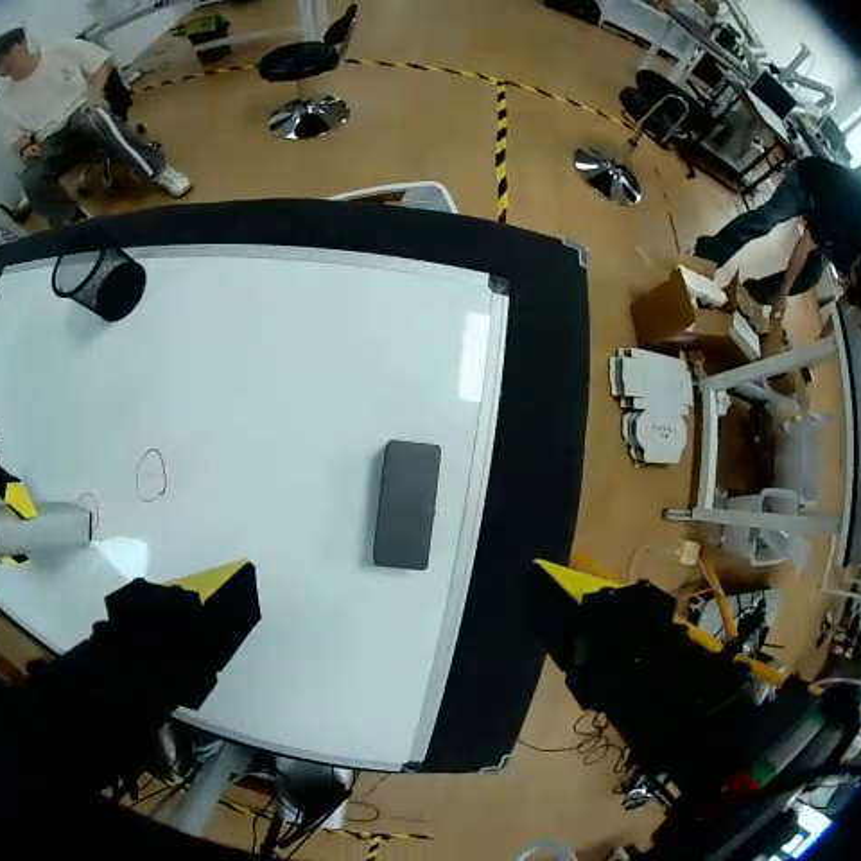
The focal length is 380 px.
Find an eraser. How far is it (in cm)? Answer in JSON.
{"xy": [411, 504], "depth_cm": 31.5}
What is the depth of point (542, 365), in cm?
36.7
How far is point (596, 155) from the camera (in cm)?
124.2
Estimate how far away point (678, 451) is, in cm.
106.4
